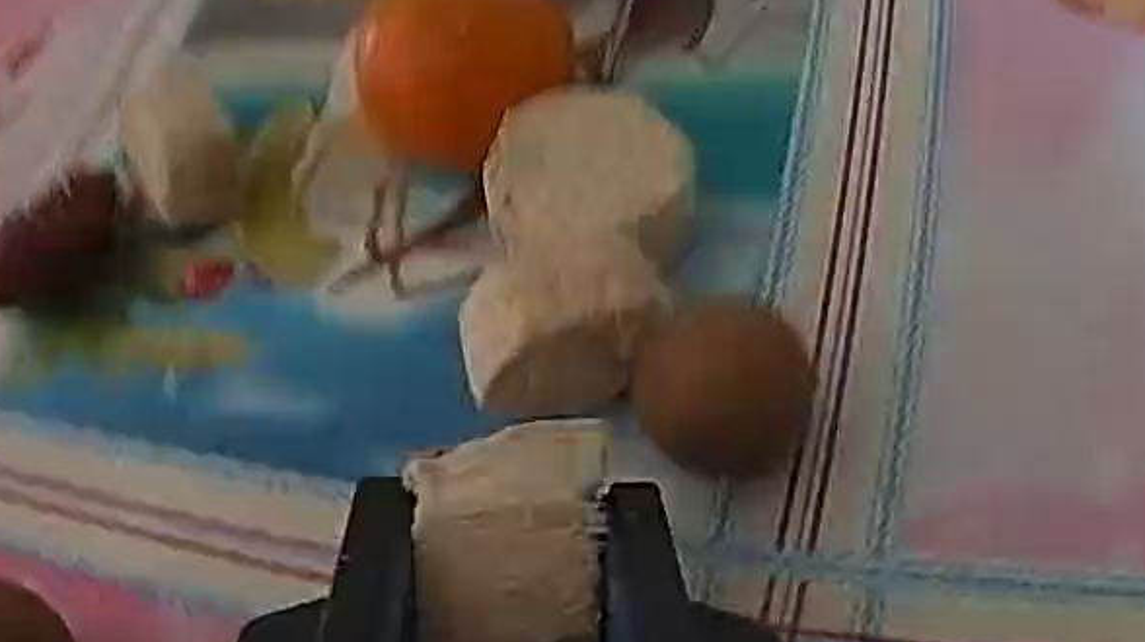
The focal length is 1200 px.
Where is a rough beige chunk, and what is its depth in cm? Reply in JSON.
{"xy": [579, 158], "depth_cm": 15.5}
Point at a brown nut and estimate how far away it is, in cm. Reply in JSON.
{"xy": [49, 253], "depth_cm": 18.9}
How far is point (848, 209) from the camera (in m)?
0.16
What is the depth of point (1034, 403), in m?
0.13
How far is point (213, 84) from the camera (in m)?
0.22
